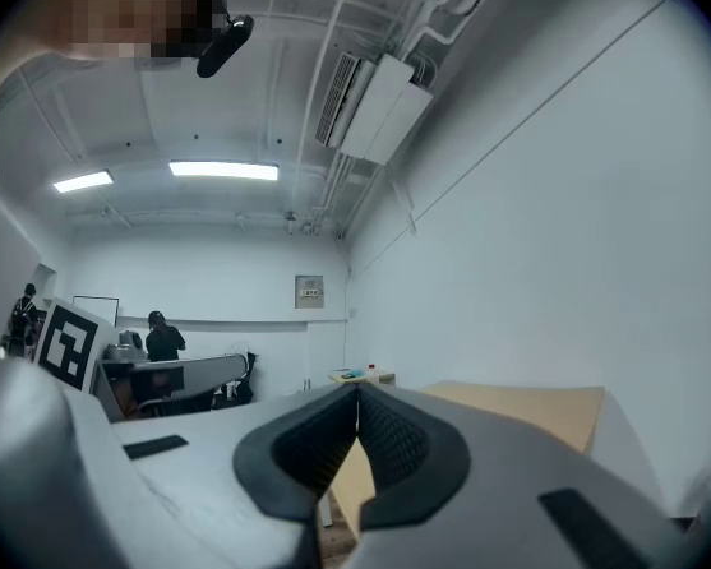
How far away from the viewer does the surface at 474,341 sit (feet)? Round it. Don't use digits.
four feet
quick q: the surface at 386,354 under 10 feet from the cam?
yep
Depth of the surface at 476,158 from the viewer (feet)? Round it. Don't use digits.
four feet
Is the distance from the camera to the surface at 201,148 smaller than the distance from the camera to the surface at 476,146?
nope
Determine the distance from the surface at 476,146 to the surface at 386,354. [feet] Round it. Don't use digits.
seven feet
